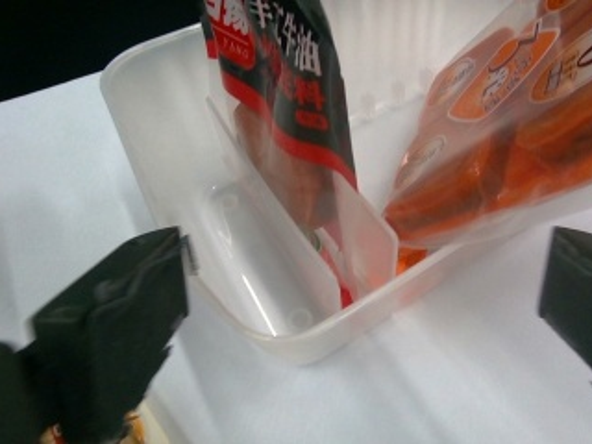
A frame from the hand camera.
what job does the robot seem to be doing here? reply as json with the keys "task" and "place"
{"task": "sorting or picking food packets", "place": "a divided plastic bin"}

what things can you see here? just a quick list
clear-white divided bin, black and red packet, orange packet, white table, black gripper fingers

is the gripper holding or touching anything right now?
nothing, its fingers look open and empty

how far is the black packet at (280, 84) from the orange packet at (567, 102) in real life
(Unit: centimetres)
9.1 cm

